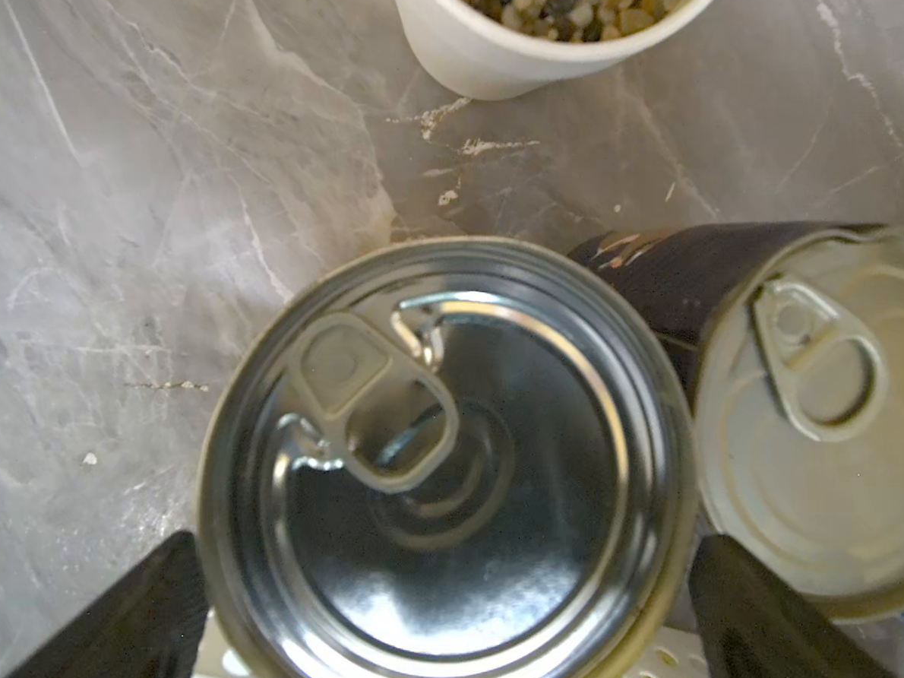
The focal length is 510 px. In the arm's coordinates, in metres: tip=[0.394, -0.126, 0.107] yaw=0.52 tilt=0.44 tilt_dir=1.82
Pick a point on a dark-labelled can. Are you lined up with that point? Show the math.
Dark-labelled can: at (446, 520)
Going straight down, the gripper lands at: (442, 561)
Offset right in the image ~ 0.001 m
Offset up in the image ~ 0.009 m
Image right, in the arm's axes = (cos(yaw), sin(yaw)) = (cos(0.52), sin(0.52)) = (0.868, 0.497)
Image up, in the arm's axes = (-sin(yaw), cos(yaw)) = (-0.497, 0.868)
Move = offset right * image right + offset up * image up = 0.001 * (0.868, 0.497) + 0.009 * (-0.497, 0.868) = (-0.004, 0.008) m
Target = tip + move = (0.394, -0.126) + (-0.004, 0.008) = (0.390, -0.118) m
Length of the move = sqrt((-0.004)**2 + 0.008**2) = 0.009 m
Lined up (within 0.02 m)? 0.009 < 0.02, so yes
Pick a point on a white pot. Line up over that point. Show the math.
White pot: at (486, 61)
Going straight down, the gripper lands at: (442, 561)
Offset right in the image ~ 0.015 m
Offset up in the image ~ 0.096 m
Image right, in the arm's axes = (cos(yaw), sin(yaw)) = (cos(0.52), sin(0.52)) = (0.868, 0.497)
Image up, in the arm's axes = (-sin(yaw), cos(yaw)) = (-0.497, 0.868)
Move = offset right * image right + offset up * image up = 0.015 * (0.868, 0.497) + 0.096 * (-0.497, 0.868) = (-0.035, 0.091) m
Target = tip + move = (0.394, -0.126) + (-0.035, 0.091) = (0.359, -0.035) m
Length of the move = sqrt((-0.035)**2 + 0.091**2) = 0.097 m
Lined up already (within 0.02 m)? 0.097 >= 0.02, so no
